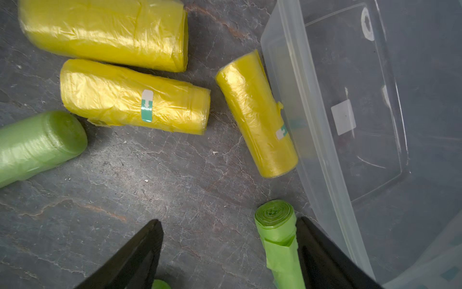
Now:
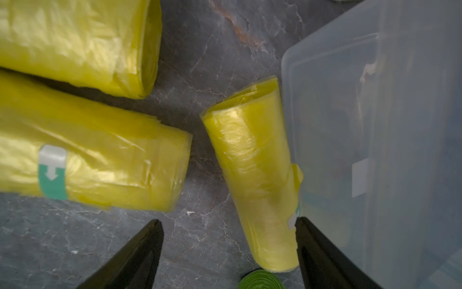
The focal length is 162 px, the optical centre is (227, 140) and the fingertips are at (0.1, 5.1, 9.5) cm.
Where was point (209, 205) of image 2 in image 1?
[227, 146]
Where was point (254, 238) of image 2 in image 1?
[257, 152]
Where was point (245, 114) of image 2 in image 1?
[236, 65]
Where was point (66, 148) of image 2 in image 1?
[153, 91]
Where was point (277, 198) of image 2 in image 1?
[265, 116]
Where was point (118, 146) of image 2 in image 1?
[175, 90]
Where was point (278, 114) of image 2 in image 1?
[256, 65]
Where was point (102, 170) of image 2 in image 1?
[168, 100]
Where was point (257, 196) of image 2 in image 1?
[252, 116]
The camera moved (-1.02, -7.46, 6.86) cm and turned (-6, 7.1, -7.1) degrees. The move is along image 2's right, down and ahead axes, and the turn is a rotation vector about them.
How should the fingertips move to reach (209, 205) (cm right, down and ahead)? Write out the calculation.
Same point in image 1: (227, 146)
Lens distortion: small
Without the rotation = (227, 146) rotated by (6, -7.1, 7.1) degrees = (207, 128)
Parallax in y = 128 − 205 = -77 px
Pixels from centre = 128 − 140 = -12 px
Depth = (focal length × move down − pixels from centre × move ahead) / parallax = (162 × (-7.46) − (-12) × 6.86) / (-77) = (-1208.52 − (-82.32)) / (-77) = -1126.2 / (-77) = 14.6 cm
Right of the camera ≈ -1.7 cm
Down from the camera ≈ 5.5 cm
From the fingertips = (right, down, depth) − fingertips = (-1.7, 5.5, 14.6) − (0.1, 5.1, 9.5) = (-1.8, 0.4, 5.1) cm
Between the fingers? no
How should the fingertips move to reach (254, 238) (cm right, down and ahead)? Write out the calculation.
Same point in image 1: (257, 152)
Lens distortion: small
Without the rotation = (257, 152) rotated by (6, -7.1, 7.1) degrees = (236, 137)
Parallax in y = 137 − 238 = -101 px
Pixels from centre = 137 − 140 = -3 px
Depth = (focal length × move down − pixels from centre × move ahead) / parallax = (162 × (-7.46) − (-3) × 6.86) / (-101) = (-1208.52 − (-20.58)) / (-101) = -1187.94 / (-101) = 11.8 cm
Right of the camera ≈ 2.0 cm
Down from the camera ≈ 6.7 cm
From the fingertips = (right, down, depth) − fingertips = (2.0, 6.7, 11.8) − (0.1, 5.1, 9.5) = (1.9, 1.6, 2.3) cm
Between the fingers? no
